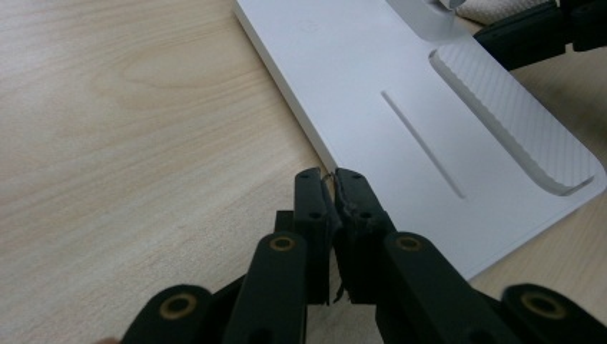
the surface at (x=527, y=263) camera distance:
13 cm
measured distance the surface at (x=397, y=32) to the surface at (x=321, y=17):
4 cm
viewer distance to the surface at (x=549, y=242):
13 cm
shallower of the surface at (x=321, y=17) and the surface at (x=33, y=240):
the surface at (x=33, y=240)
